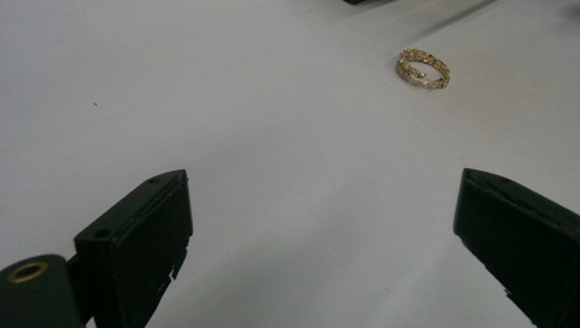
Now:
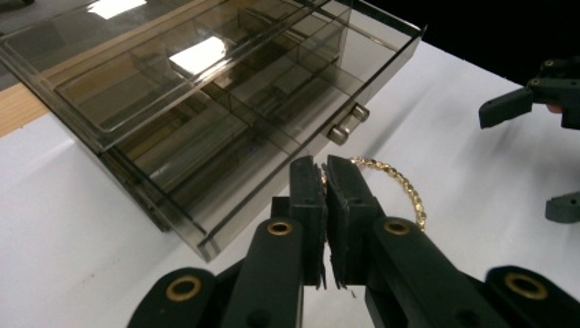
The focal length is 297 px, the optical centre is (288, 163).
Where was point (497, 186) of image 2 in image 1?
out of view
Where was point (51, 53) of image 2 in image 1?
out of view
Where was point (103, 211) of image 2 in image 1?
out of view
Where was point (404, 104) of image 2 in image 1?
out of view
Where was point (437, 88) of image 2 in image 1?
out of view
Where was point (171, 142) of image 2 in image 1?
out of view
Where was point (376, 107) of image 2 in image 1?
out of view
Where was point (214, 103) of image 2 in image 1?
out of view
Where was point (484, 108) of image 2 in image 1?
out of view
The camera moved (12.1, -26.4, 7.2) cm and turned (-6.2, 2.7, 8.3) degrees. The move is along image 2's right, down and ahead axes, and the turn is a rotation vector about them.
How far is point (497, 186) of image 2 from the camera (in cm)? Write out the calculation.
In image 1: out of view, so can't triangulate
Estimated depth ≈ 26.5 cm
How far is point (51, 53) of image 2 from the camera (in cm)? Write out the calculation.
In image 1: out of view, so can't triangulate
Estimated depth ≈ 20.7 cm
